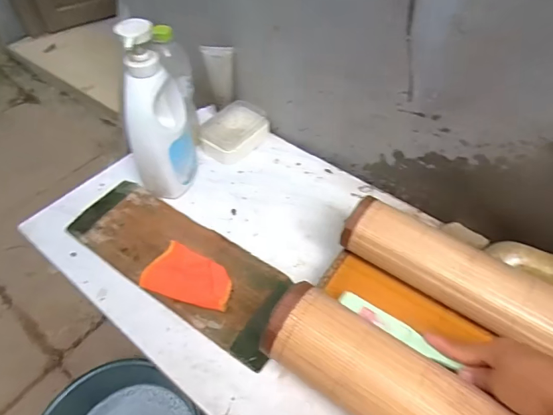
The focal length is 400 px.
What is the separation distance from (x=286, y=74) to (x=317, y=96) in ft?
0.233

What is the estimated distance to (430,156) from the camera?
1.982 feet

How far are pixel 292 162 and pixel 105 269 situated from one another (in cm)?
37.6

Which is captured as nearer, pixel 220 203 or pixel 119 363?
pixel 220 203

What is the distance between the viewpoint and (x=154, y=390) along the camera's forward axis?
846mm

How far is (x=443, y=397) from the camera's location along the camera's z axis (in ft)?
1.221

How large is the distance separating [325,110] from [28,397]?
0.855m

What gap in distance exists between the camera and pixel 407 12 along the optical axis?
487mm

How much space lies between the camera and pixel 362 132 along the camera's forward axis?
674 millimetres

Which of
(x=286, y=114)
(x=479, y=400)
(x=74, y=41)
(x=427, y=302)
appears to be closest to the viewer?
(x=479, y=400)

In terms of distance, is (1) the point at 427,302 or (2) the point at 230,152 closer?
(1) the point at 427,302

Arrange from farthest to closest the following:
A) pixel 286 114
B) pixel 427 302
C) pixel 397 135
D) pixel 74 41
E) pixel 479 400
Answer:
pixel 74 41 > pixel 286 114 > pixel 397 135 > pixel 427 302 > pixel 479 400

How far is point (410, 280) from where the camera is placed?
1.661 feet

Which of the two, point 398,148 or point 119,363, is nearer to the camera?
point 398,148

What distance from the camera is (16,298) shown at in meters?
1.037

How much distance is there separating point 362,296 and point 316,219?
184 millimetres

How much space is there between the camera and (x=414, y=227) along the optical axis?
51.6cm

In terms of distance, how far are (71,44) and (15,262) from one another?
1023 mm

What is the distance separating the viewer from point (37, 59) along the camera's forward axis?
1694 millimetres

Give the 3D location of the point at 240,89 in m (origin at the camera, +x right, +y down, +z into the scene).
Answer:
(-0.072, -0.235, 0.796)

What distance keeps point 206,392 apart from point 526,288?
39.9 centimetres

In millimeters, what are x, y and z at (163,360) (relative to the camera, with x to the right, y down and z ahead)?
(-147, 200, 523)

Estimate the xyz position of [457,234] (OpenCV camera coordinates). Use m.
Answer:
(0.290, 0.043, 0.641)
